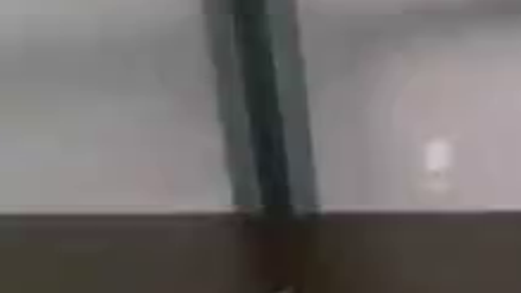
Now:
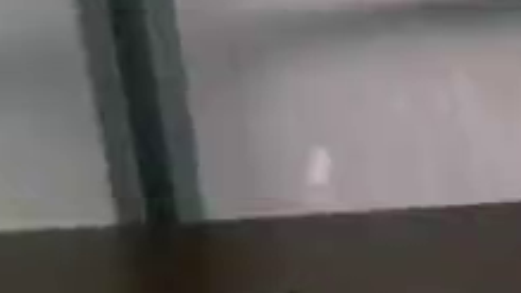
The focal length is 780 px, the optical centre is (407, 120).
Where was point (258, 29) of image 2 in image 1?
[376, 19]
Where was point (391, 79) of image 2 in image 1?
[510, 73]
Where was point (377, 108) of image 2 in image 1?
[495, 102]
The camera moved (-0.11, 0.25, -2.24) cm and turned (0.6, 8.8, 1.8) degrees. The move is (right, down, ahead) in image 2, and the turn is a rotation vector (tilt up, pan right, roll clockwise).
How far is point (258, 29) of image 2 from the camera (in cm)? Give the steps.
In image 1: (376, 19)
Lens distortion: small
With the camera's turn undone = (376, 19) rotated by (-0.6, -8.8, -1.8) degrees = (251, 28)
Parallax in x = 251 − 258 = -7 px, too small to triangulate
Depth by eye ≈ 80.7 cm
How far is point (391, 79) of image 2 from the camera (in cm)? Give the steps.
In image 1: (510, 73)
Lens distortion: small
With the camera's turn undone = (510, 73) rotated by (-0.6, -8.8, -1.8) degrees = (388, 80)
Parallax in x = 388 − 391 = -3 px, too small to triangulate
Depth by eye ≈ 82.2 cm
